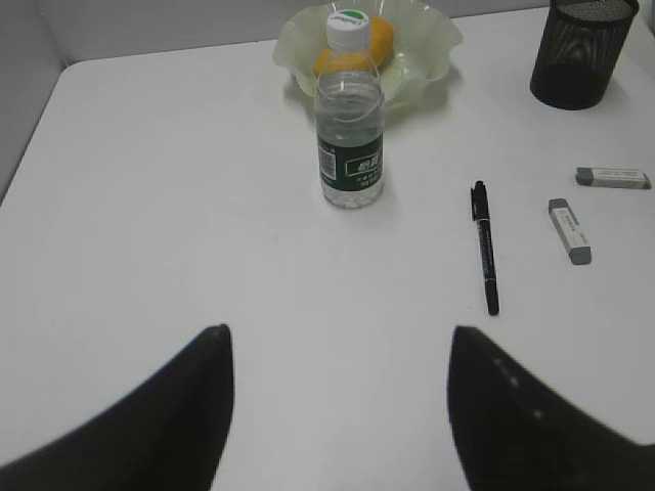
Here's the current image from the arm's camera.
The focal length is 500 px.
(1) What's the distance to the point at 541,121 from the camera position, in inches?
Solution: 21.3
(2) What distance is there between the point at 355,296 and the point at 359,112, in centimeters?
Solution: 14.9
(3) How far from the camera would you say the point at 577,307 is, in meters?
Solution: 0.393
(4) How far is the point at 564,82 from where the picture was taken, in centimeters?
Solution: 53.1
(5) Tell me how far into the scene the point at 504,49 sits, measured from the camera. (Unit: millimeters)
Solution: 638
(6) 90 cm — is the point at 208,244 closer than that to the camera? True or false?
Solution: true
